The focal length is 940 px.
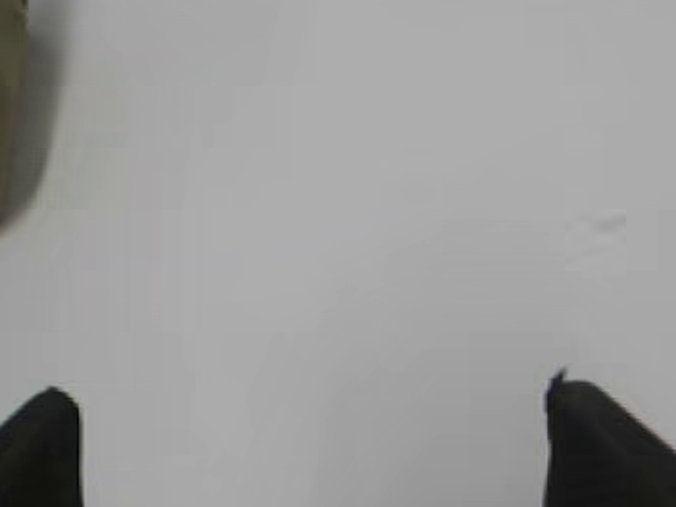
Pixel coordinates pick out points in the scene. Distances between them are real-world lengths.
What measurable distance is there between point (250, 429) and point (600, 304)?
150 millimetres

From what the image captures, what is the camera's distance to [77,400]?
380 mm

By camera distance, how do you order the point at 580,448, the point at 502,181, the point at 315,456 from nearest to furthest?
the point at 580,448, the point at 315,456, the point at 502,181

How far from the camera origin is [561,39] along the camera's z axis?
46.7 cm

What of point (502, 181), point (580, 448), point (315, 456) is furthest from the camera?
point (502, 181)

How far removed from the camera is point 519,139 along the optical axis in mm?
435

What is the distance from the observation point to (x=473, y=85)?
45.5 centimetres

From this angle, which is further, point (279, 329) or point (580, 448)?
point (279, 329)

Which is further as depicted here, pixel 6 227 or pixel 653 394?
pixel 6 227

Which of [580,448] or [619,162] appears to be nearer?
[580,448]

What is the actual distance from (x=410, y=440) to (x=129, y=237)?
157 mm

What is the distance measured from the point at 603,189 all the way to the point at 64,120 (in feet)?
0.845

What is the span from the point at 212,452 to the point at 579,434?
276 mm

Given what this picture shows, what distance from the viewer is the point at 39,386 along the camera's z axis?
384 mm

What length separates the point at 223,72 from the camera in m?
0.471

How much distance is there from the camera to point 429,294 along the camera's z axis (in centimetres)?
39.4

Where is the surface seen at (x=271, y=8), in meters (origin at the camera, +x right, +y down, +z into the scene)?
(-0.035, -0.127, 0.493)

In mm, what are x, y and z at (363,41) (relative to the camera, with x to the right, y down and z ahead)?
(13, -107, 476)

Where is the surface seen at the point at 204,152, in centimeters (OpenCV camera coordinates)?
(-6.3, -4.8, 44.4)

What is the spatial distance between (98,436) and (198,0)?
244mm

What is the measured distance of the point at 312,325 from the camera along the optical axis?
390mm

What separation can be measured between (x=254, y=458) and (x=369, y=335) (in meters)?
0.069

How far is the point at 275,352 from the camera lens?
38.4cm
